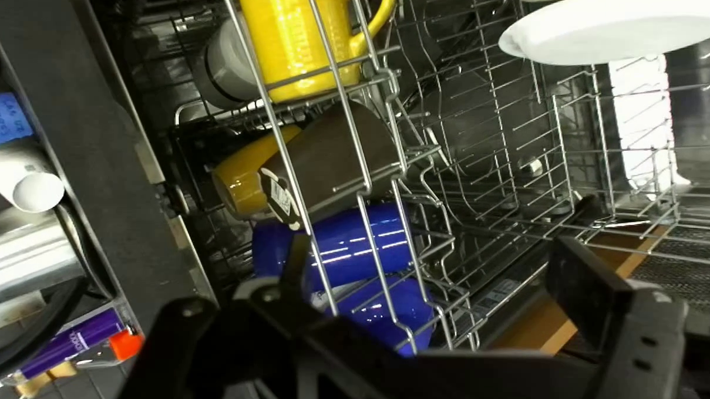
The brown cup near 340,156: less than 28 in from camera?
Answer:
Yep.
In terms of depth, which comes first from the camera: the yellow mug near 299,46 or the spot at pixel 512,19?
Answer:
The yellow mug near 299,46.
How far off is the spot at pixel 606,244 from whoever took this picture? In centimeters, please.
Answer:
66.1 cm.
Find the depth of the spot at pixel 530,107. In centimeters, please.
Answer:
70.9 cm.
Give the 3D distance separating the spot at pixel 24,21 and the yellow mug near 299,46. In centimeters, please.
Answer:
17.1 cm.
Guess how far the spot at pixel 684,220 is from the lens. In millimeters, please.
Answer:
599 mm.
